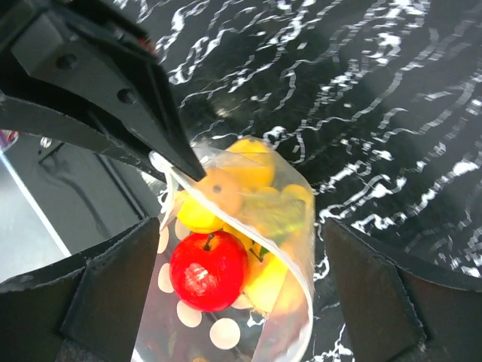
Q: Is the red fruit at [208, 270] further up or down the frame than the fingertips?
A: down
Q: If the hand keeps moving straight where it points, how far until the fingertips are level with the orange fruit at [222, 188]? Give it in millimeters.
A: 55 mm
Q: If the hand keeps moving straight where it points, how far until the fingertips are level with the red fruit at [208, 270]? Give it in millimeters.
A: 33 mm
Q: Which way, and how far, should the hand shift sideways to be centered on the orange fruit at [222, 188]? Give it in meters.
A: 0.014 m to the left
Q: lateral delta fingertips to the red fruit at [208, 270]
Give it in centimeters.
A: 3.0 cm to the left
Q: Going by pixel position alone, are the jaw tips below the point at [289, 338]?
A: no
